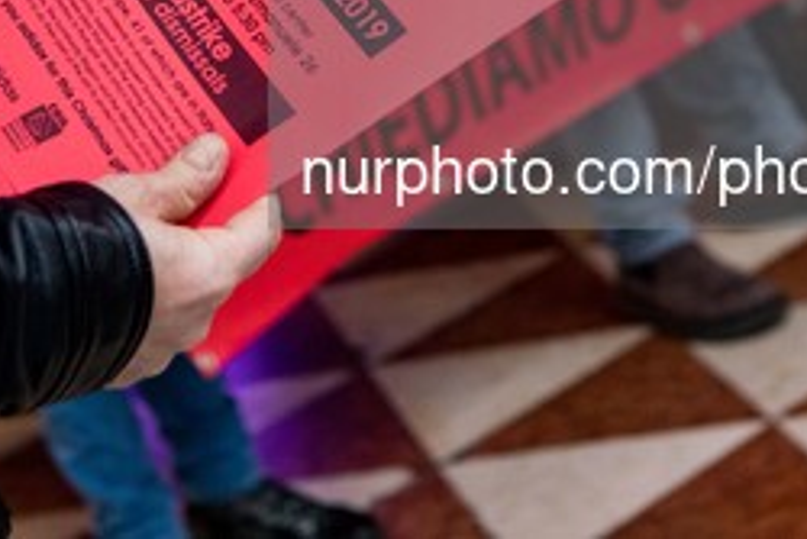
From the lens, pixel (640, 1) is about 379 centimeters away.
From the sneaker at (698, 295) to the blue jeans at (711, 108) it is 29 centimeters.
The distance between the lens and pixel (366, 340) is 421 centimeters.
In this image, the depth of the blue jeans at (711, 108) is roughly 411 centimeters.
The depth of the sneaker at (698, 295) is 398 centimeters.
